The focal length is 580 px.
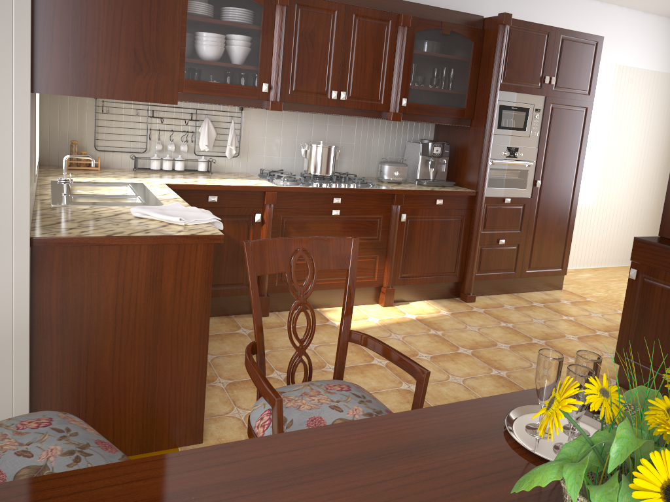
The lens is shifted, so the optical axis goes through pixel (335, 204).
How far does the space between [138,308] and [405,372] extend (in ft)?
4.91

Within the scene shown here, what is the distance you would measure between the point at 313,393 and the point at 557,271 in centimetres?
374

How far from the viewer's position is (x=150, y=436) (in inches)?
82.4

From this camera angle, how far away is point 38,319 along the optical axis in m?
1.85

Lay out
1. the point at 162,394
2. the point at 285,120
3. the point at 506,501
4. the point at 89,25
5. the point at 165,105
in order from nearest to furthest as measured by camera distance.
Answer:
the point at 506,501 → the point at 89,25 → the point at 162,394 → the point at 165,105 → the point at 285,120

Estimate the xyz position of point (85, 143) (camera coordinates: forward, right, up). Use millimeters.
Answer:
(3502, -1511, 371)

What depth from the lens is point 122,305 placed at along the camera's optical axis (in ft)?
6.44

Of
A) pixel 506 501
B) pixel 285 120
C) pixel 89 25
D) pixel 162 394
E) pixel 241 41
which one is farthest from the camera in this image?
pixel 285 120

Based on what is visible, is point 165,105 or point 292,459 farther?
point 165,105

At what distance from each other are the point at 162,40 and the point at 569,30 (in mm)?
3377

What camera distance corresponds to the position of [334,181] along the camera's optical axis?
12.7 feet

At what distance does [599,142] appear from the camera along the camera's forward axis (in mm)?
5430

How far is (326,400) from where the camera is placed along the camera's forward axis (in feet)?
4.50

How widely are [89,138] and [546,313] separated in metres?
3.27

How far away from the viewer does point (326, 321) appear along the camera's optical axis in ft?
11.7

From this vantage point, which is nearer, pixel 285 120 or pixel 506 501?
pixel 506 501

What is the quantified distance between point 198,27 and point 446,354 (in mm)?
2293

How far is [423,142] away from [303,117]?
2.96ft

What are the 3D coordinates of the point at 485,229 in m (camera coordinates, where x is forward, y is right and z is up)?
(4.26, 1.11, -0.18)

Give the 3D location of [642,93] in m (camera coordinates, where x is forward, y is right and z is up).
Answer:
(5.56, 2.96, 1.07)

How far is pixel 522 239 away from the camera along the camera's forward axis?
4.43 m

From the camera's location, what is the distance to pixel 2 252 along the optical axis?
1.69 metres

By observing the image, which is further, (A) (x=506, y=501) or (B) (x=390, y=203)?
(B) (x=390, y=203)
